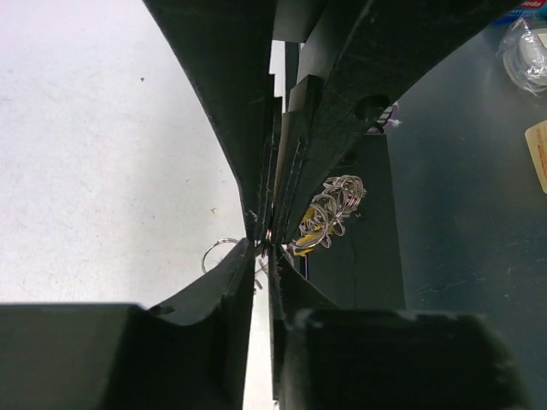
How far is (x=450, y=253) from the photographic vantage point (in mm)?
478

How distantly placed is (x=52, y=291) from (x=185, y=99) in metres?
0.342

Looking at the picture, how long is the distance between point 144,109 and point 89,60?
141 millimetres

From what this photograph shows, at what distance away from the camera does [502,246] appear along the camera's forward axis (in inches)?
19.01

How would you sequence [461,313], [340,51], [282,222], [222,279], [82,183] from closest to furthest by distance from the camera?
[340,51], [222,279], [282,222], [461,313], [82,183]

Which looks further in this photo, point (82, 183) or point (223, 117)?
point (82, 183)

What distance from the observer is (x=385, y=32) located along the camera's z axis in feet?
0.199

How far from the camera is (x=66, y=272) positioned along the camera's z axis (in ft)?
1.495

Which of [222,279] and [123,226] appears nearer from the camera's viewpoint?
[222,279]

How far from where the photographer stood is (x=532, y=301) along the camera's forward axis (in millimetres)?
459

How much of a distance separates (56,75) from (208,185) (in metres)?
0.326

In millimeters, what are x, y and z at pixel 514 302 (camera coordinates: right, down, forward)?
(336, 130, 459)

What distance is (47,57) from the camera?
22.08 inches

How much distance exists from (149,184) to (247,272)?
1.415ft

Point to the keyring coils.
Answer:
(332, 209)

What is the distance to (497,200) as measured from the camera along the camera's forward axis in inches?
19.86

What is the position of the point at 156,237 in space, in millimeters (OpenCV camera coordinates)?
(-162, 40, 474)

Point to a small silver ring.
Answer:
(215, 253)

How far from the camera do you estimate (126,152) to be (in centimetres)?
51.2
